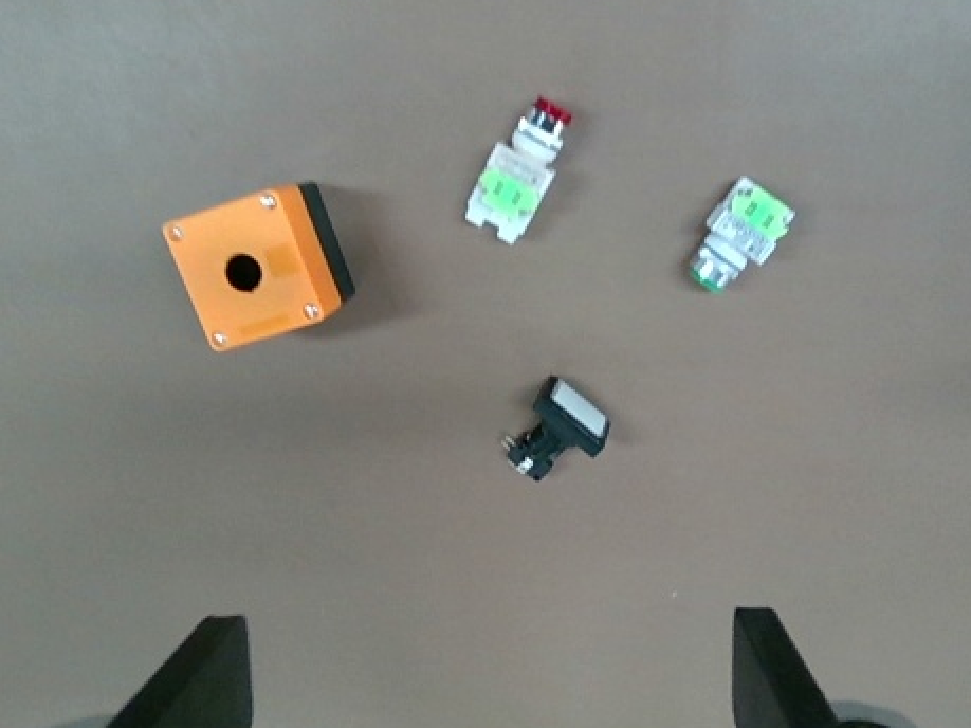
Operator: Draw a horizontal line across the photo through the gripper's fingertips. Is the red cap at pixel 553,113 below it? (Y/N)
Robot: N
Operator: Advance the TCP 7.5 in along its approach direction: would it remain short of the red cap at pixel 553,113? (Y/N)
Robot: Y
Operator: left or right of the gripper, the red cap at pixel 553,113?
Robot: right
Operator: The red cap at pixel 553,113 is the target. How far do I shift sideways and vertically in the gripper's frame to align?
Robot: right: 0.5 in, then up: 6.1 in
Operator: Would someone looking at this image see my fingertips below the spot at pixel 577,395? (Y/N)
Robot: Y
